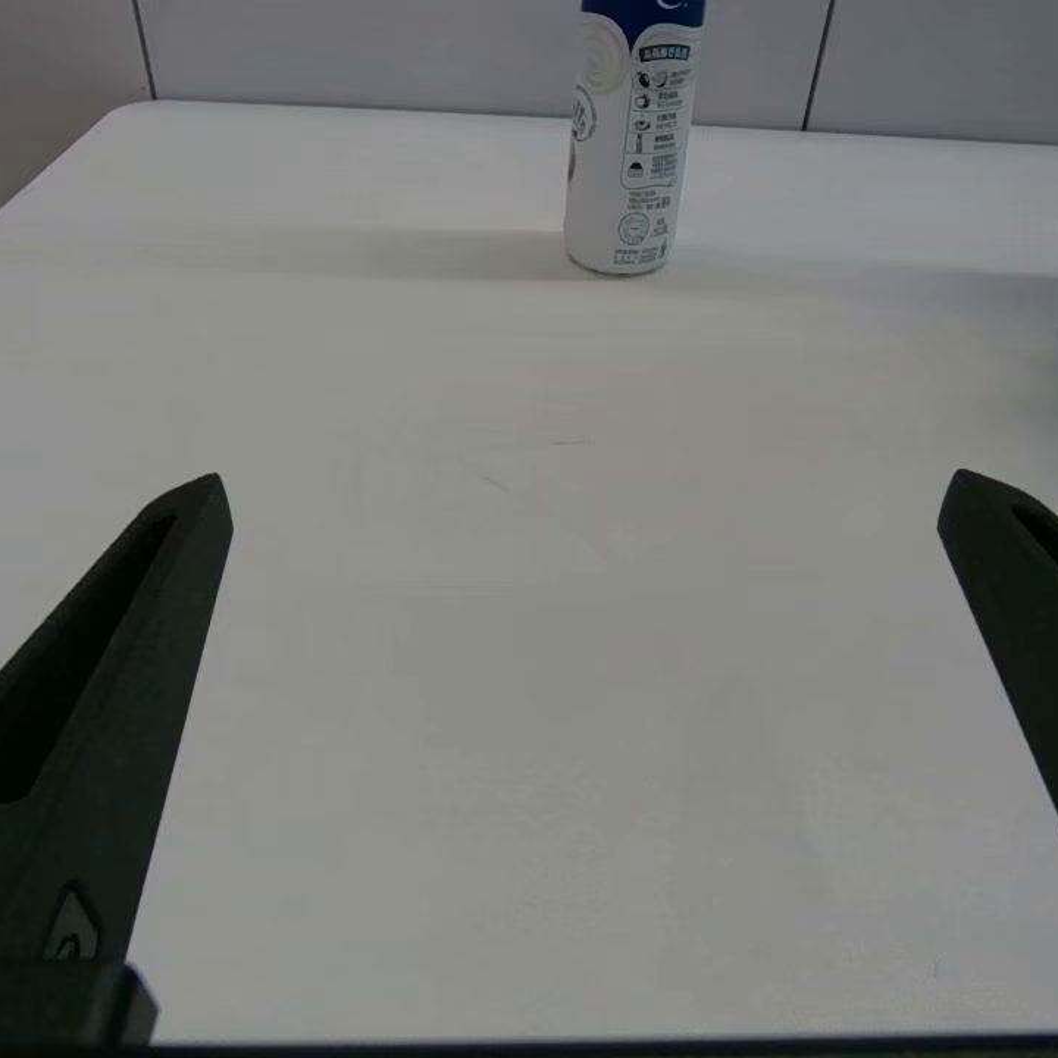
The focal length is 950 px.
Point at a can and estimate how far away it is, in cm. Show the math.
Position in the image: (634, 97)
Edge pixels: (571, 129), (688, 140)
Size in the image = √((688 - 571)² + (140 - 129)²) = 118 px
Real size ≈ 5.2 cm
Depth = focal length × real size / size in the image = 950 × 5.2 / 118 = 41.9 cm
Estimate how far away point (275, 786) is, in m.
0.227
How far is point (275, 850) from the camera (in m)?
0.214
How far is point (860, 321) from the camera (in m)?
0.427
